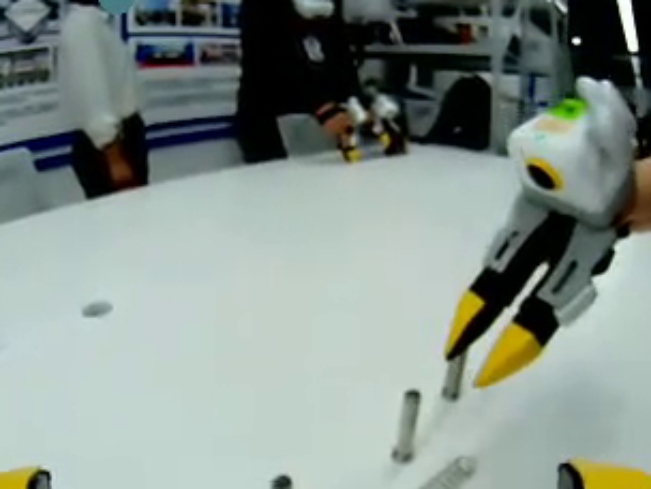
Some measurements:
Query: So which is further, point <564, 417> or point <557, 275>? Reply in plain English.
Result: From the camera's viewpoint, the farther of point <564, 417> and point <557, 275> is point <564, 417>.
Query: Point <609, 279> is how far from the camera? Roughly is fine. Reply in plain English.
Result: The distance between the camera and point <609, 279> comes out to 59 cm.
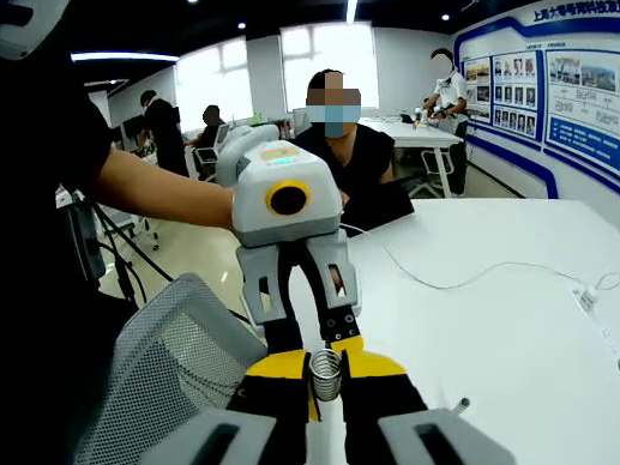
Query: So which is further, point <506, 167> or the spring located at <324, 373>? Reply in plain English.
Result: From the camera's viewpoint, the farther of point <506, 167> and the spring located at <324, 373> is point <506, 167>.
Query: Point <144, 85> is how far from the camera? Roughly is fine. Reply in plain English.
Result: The distance between the camera and point <144, 85> comes out to 401 cm.
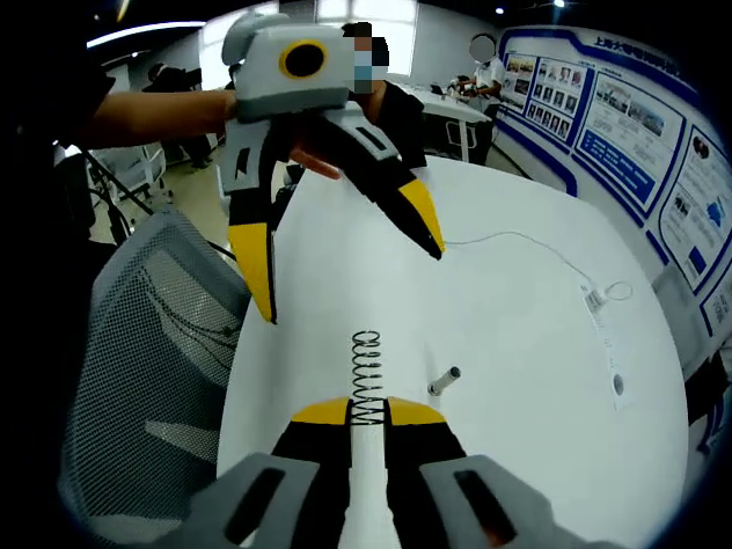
Query: So which is further, the pin located at <444, 381> or the spring located at <364, 373>? Reply in plain English.
Result: From the camera's viewpoint, the farther of the pin located at <444, 381> and the spring located at <364, 373> is the spring.
Query: Point <469, 323> is how far from the camera? Roughly is fine. Reply in plain English.
Result: The distance between the camera and point <469, 323> comes out to 29 cm.
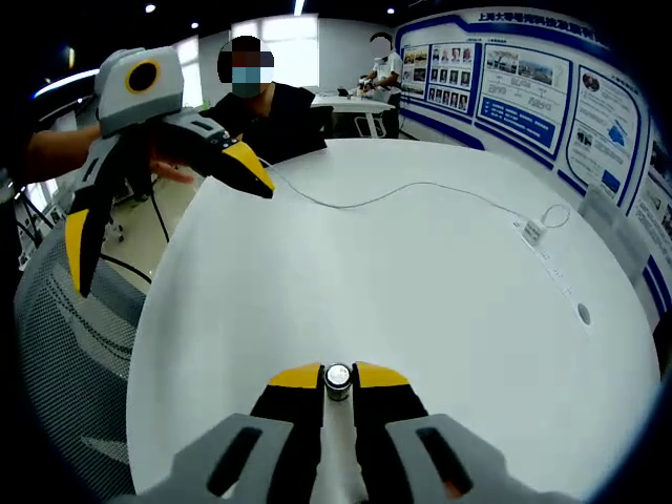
Query: So which is further, the metal pin located at <338, 378> or point <512, 305>? Reply in plain English.
Result: From the camera's viewpoint, the farther of the metal pin located at <338, 378> and point <512, 305> is point <512, 305>.
Query: Point <461, 89> is how far from the camera? Roughly is fine. Reply in plain English.
Result: The distance between the camera and point <461, 89> comes out to 185 cm.
